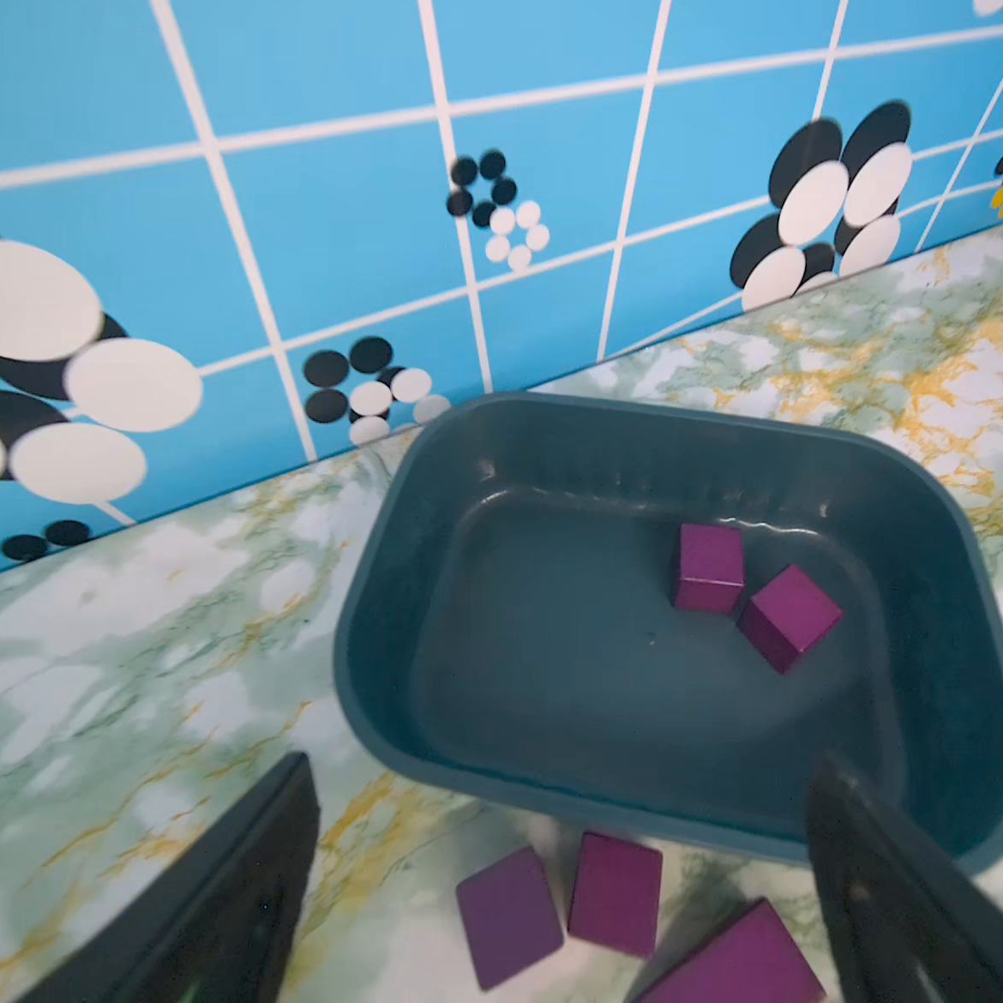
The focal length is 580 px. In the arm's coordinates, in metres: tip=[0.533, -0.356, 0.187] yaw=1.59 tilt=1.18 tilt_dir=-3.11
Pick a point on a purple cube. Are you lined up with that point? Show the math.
Purple cube: at (620, 868)
Going straight down, the gripper lands at: (554, 890)
Gap right in the picture ≈ 0.023 m
Gap up in the picture ≈ 0.007 m
Picture right, in the arm's axes = (cos(yaw), sin(yaw)) = (cos(1.59), sin(1.59)) = (-0.019, 1.000)
Picture up, in the arm's axes = (-sin(yaw), cos(yaw)) = (-1.000, -0.019)
Move = gap right × picture right + gap up × picture up = 0.023 × (-0.019, 1.000) + 0.007 × (-1.000, -0.019) = (-0.007, 0.023) m
Goal = tip + move = (0.533, -0.356) + (-0.007, 0.023) = (0.526, -0.333) m
Distance to move = √((-0.007)² + 0.023²) = 0.024 m
Lined up (within 0.02 m)? 0.024 ≥ 0.02, so no
